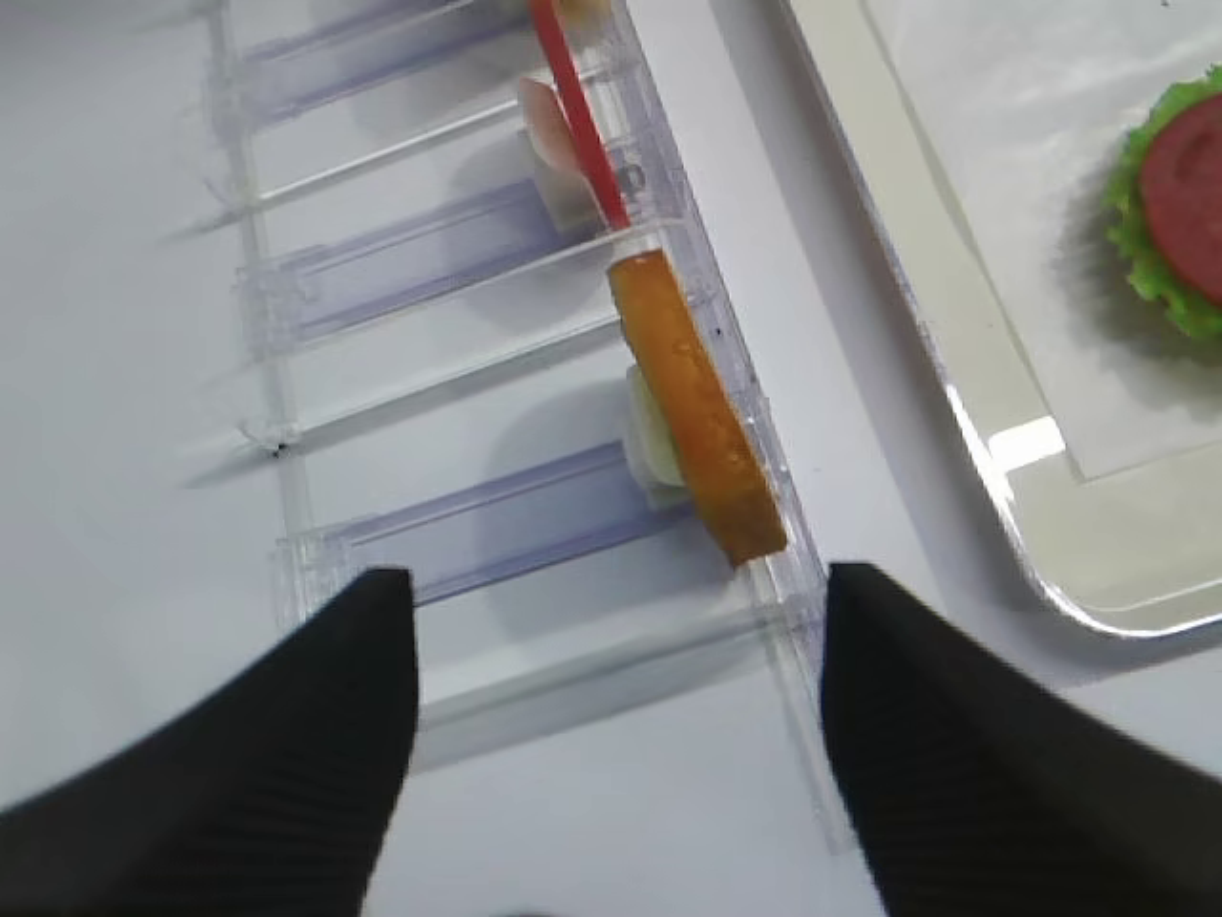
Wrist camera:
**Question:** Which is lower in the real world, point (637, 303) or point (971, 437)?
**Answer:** Point (971, 437)

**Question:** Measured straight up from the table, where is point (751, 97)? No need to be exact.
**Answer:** ~0 centimeters

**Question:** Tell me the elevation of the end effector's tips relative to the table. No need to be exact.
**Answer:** ~19 centimeters

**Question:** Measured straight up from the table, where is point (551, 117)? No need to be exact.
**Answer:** ~6 centimeters

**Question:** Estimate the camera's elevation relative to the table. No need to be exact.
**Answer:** ~32 centimeters

